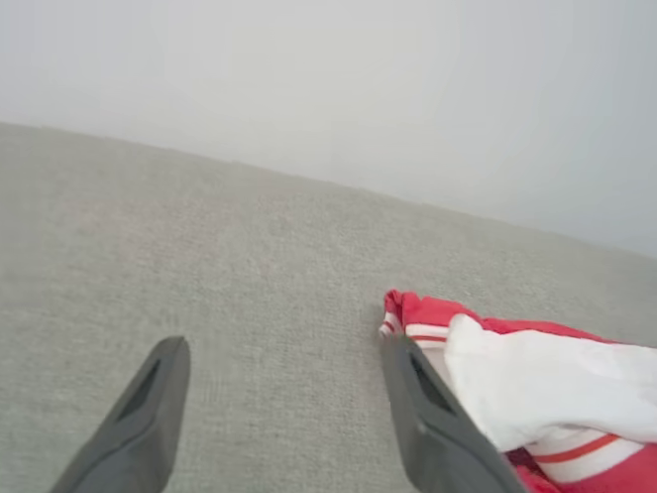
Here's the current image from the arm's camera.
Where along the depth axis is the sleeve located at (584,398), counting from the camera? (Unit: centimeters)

About 20.4cm

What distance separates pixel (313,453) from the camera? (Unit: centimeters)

About 20.3cm

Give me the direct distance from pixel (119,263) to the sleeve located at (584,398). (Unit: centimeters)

About 24.2cm

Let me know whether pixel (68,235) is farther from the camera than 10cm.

Yes

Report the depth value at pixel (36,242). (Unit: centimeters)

About 27.2cm

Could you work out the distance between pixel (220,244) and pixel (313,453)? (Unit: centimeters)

About 15.3cm

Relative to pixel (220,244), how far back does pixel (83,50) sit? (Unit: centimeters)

About 23.0cm

